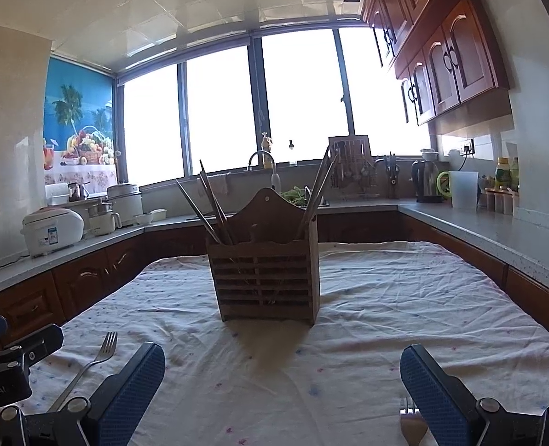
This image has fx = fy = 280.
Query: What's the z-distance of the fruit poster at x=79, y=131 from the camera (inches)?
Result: 70.9 in
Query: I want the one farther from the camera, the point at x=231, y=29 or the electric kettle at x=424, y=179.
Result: The point at x=231, y=29
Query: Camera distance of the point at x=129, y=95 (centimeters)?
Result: 227.6 cm
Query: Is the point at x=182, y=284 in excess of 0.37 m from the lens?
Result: Yes
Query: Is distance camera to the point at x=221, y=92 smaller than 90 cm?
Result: No
